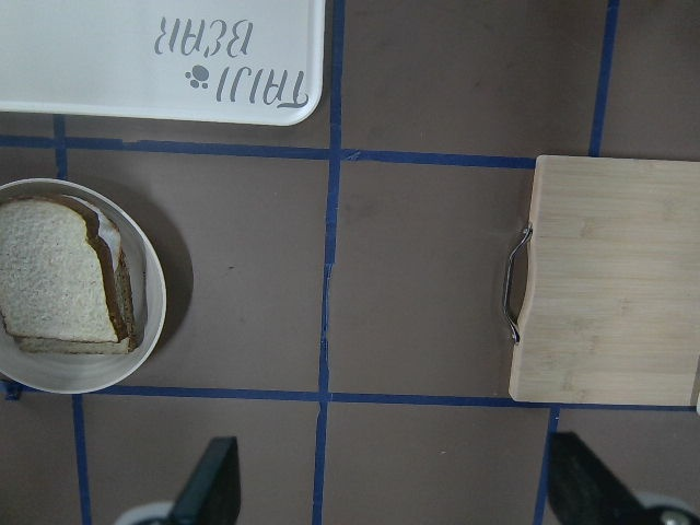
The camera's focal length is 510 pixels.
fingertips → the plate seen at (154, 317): 14.6 in
